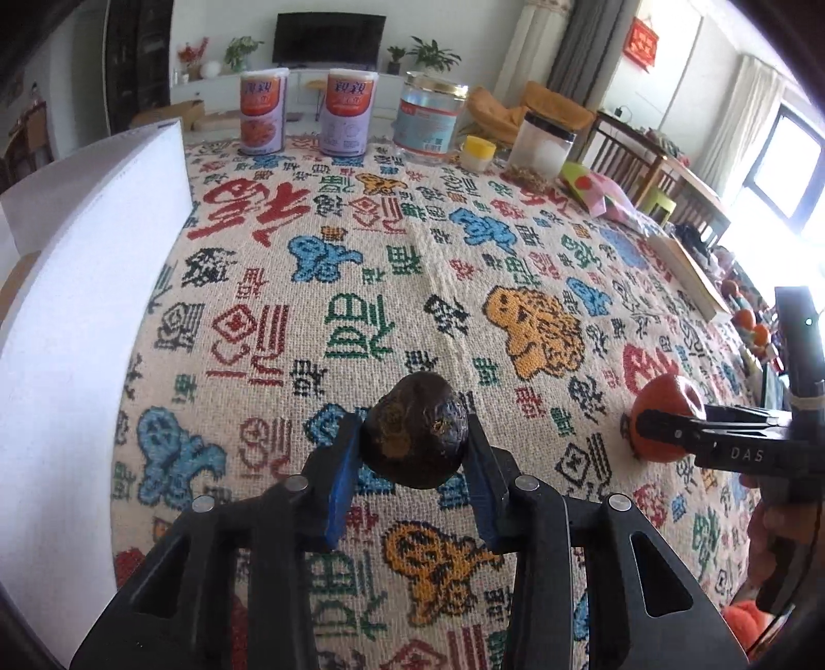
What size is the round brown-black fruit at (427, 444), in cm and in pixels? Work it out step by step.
True span: about 3.7 cm
Edge pixels: (381, 398), (455, 472)
Apparent span = sqrt((455 - 381)^2 + (472 - 398)^2) = 105 px
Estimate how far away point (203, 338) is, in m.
0.17
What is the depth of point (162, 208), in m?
0.18
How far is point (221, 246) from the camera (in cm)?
22.4
